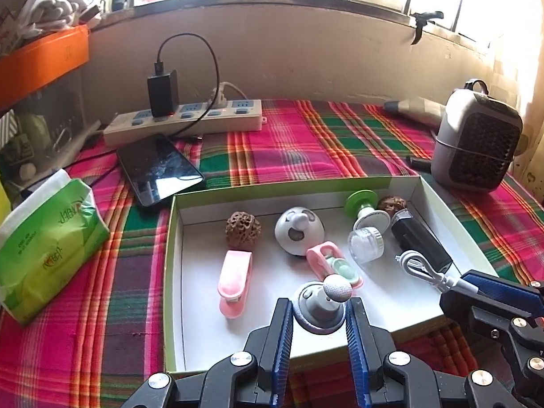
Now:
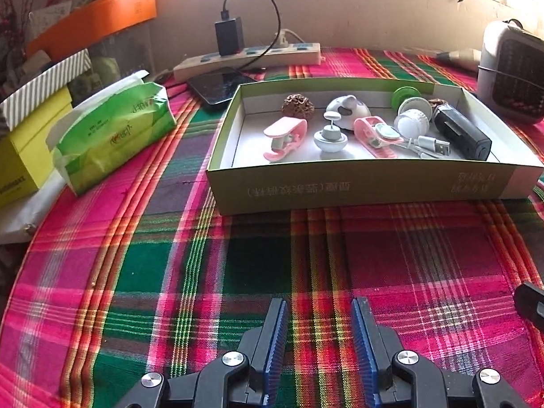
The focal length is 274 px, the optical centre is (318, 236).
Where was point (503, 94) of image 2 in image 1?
[461, 169]
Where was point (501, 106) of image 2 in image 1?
[457, 181]
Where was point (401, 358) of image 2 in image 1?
on the gripper
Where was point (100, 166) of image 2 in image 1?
[38, 296]
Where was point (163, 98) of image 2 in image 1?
[91, 205]
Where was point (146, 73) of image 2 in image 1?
[67, 179]
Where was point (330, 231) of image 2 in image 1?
[297, 400]
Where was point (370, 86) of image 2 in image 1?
[321, 187]
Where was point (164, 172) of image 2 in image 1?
[108, 312]
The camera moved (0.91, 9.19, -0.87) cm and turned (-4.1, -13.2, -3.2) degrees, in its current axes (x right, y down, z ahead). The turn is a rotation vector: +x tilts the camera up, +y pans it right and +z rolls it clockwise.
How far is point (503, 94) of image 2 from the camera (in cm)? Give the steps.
In image 1: (461, 169)
Lens distortion: too large to triangulate
Estimated depth: about 25.6 cm
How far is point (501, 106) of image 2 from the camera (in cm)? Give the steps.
In image 1: (457, 181)
Lens distortion: too large to triangulate
Estimated depth: about 26.8 cm
